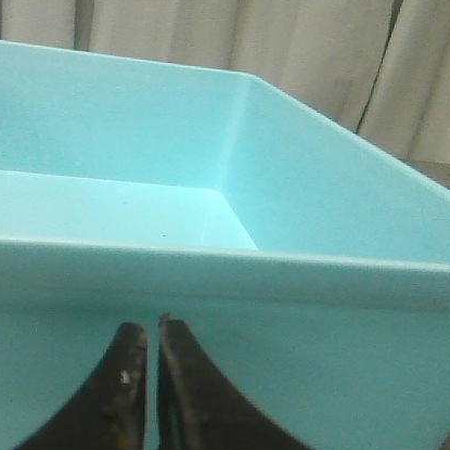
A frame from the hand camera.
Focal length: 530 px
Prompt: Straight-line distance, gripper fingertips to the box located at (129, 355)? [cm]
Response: Roughly 2.6 centimetres.

